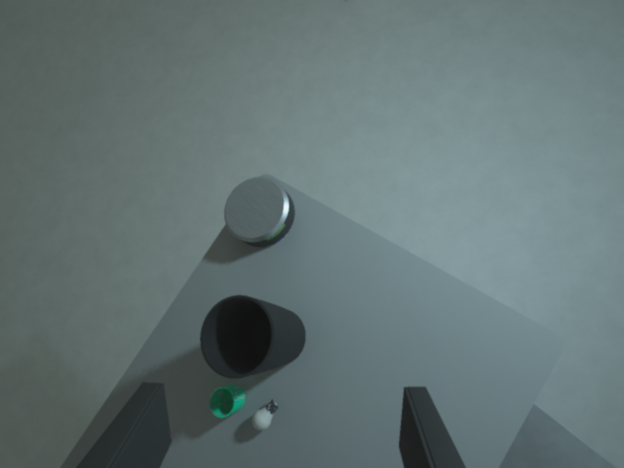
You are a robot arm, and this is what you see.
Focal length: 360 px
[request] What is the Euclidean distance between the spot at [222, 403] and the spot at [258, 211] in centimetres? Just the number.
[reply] 22.7
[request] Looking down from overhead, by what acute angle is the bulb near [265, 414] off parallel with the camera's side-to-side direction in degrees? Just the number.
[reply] 48
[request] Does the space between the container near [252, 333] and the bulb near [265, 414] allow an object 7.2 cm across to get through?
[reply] Nope
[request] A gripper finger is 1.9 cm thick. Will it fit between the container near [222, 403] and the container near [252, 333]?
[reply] Yep
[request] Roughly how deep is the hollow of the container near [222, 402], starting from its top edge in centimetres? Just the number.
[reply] 2.3
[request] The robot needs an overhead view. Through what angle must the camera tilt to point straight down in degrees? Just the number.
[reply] 21
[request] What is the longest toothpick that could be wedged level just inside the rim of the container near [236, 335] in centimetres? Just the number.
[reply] 6.6
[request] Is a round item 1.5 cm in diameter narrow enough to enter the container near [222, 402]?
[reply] Yep
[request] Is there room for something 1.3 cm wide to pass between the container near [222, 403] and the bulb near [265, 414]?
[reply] Yep
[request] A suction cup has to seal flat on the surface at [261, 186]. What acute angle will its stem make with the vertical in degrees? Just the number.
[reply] 0
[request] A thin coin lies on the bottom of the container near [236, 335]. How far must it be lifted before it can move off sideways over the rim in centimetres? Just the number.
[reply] 10.7
